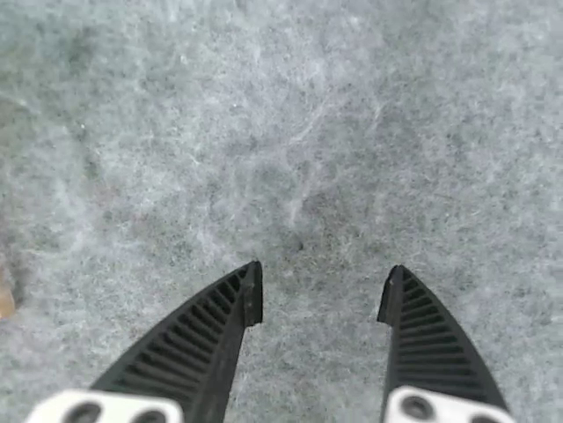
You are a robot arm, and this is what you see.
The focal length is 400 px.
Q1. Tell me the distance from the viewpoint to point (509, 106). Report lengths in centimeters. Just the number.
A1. 15.6

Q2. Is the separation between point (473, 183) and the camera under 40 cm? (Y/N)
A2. Y

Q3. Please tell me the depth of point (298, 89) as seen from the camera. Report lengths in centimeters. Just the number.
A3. 15.1

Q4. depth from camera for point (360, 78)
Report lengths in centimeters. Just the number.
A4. 15.2

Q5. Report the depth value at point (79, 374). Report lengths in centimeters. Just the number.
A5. 15.0

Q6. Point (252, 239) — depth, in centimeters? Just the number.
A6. 15.2

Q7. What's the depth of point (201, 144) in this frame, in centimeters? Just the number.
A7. 15.0

